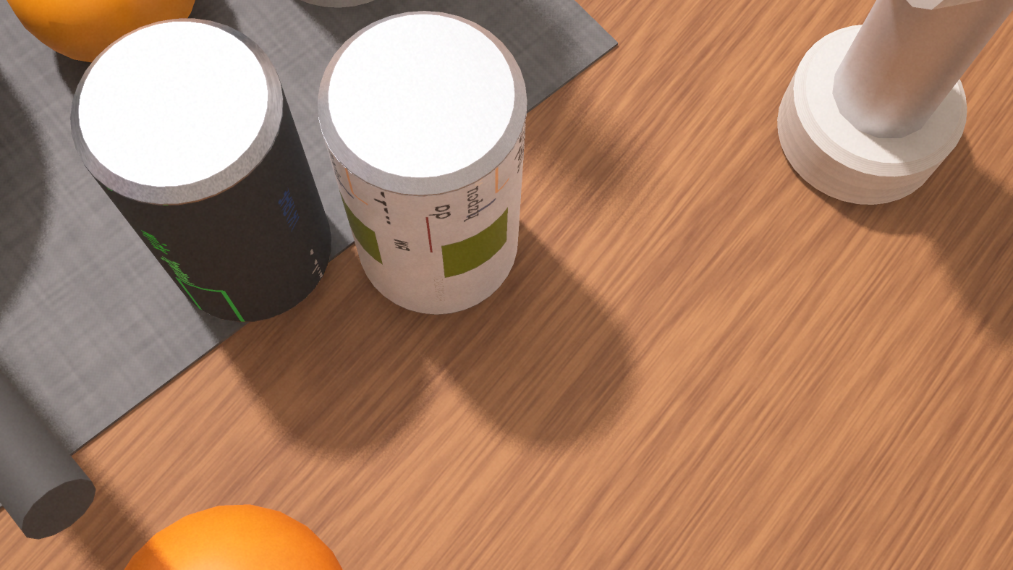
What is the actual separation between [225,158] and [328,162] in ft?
0.448

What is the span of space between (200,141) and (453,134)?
0.253 ft

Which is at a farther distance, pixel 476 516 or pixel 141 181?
pixel 476 516

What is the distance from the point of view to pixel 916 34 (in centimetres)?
37.8

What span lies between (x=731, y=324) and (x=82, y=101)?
0.259 metres

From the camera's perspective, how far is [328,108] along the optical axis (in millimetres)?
340

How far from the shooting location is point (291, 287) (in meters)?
0.424

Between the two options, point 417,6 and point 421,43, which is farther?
point 417,6

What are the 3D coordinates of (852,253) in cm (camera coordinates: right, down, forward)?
(14.5, -1.3, 46.0)

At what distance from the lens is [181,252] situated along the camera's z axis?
370 mm

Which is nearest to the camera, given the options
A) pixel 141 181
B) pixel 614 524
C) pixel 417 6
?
pixel 141 181

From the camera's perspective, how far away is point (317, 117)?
476 millimetres

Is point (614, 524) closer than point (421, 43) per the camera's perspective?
No

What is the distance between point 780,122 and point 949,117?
6.8cm

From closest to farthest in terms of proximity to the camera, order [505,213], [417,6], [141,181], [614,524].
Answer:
[141,181]
[505,213]
[614,524]
[417,6]

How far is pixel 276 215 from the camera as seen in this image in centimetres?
37.1

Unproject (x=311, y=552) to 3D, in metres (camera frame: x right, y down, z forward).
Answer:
(-0.064, 0.088, 0.359)

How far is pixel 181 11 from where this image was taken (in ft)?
1.495

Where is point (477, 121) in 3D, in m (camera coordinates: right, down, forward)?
(-0.009, -0.051, 0.339)

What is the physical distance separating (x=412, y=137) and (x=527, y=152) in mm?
143

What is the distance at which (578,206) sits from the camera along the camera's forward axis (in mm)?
466

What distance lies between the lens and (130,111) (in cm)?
33.8
